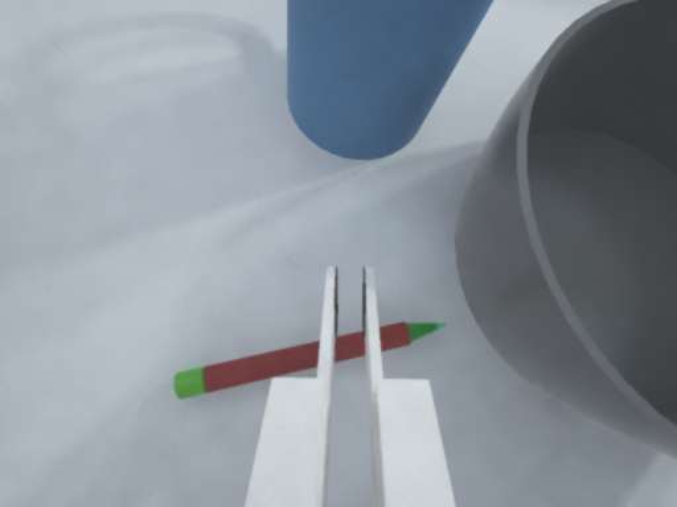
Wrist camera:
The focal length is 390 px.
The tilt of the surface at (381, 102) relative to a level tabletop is 90°.
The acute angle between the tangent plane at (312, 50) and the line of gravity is 0°.
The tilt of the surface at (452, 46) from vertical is 1°.
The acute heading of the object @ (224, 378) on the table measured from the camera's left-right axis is 13°.
